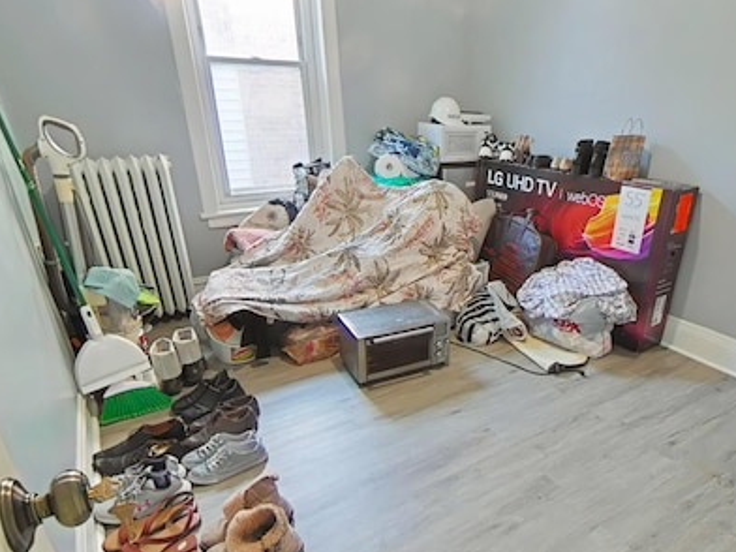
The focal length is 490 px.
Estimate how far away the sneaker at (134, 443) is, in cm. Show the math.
Edge pixels: (92, 467), (184, 424)
Physical span across the view ≈ 36.4 cm
Apparent span = √((184 - 92)² + (467 - 424)²) = 102 px
Depth = focal length · physical span / apparent span = 490 · 36.4 / 102 = 174.9 cm
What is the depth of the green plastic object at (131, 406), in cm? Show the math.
Edge pixels: (99, 415), (171, 397)
Physical span across the view ≈ 29.4 cm
Apparent span = √((171 - 99)² + (415 - 397)²) = 74 px
Depth = focal length · physical span / apparent span = 490 · 29.4 / 74 = 194.7 cm
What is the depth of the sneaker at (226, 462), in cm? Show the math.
Edge pixels: (187, 475), (264, 443)
Physical span across the view ≈ 29.1 cm
Apparent span = √((264 - 187)² + (475 - 443)²) = 83 px
Depth = focal length · physical span / apparent span = 490 · 29.1 / 83 = 171.8 cm
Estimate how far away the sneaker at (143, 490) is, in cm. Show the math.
Edge pixels: (93, 515), (185, 467)
Physical span across the view ≈ 30.6 cm
Apparent span = √((185 - 93)² + (515 - 467)²) = 104 px
Depth = focal length · physical span / apparent span = 490 · 30.6 / 104 = 144.2 cm
